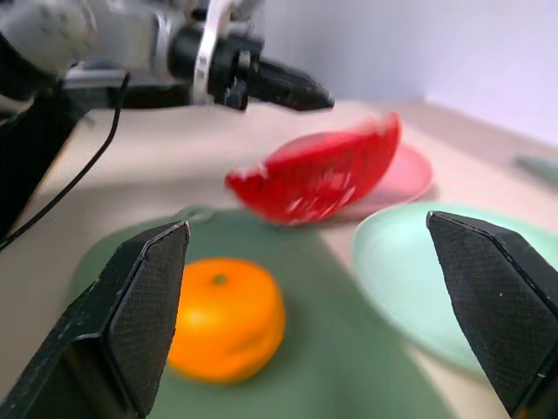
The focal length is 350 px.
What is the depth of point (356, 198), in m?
0.319
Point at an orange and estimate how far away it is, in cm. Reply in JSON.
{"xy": [229, 333], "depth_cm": 17.0}
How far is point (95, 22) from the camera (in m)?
0.250
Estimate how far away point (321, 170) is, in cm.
28.8
